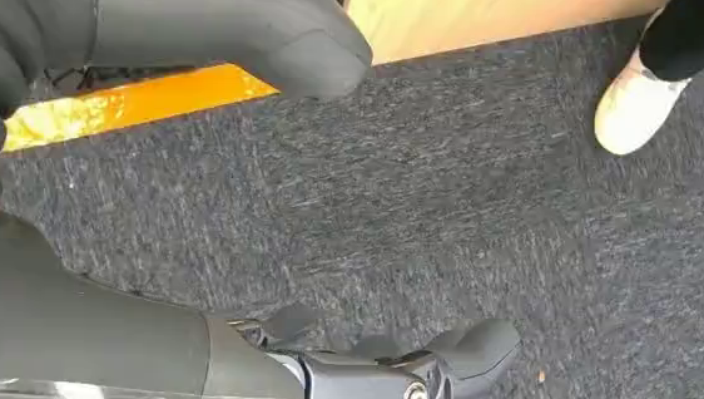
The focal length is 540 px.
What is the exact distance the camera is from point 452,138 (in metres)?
0.92

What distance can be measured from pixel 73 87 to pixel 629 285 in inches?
38.85

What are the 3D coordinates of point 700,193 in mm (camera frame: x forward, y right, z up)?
(972, 648, 10)

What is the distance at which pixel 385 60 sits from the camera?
894 millimetres

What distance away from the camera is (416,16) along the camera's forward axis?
2.330 ft

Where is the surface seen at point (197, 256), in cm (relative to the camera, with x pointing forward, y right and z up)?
(85.8, -24.0, -8.9)

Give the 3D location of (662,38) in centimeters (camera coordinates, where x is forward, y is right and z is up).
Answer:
(82.1, 48.5, 25.2)

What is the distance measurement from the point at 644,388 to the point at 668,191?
1.176ft

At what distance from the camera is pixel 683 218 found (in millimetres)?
965

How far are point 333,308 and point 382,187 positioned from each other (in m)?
0.21

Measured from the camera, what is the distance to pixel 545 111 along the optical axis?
0.94 m

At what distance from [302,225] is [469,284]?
297 millimetres

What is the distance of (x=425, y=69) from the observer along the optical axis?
918mm

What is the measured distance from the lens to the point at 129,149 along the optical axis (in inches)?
33.56

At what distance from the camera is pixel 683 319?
95.6cm

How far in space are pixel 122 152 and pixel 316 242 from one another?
33.1 centimetres

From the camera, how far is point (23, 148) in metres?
0.83

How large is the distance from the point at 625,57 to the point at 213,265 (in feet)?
2.66
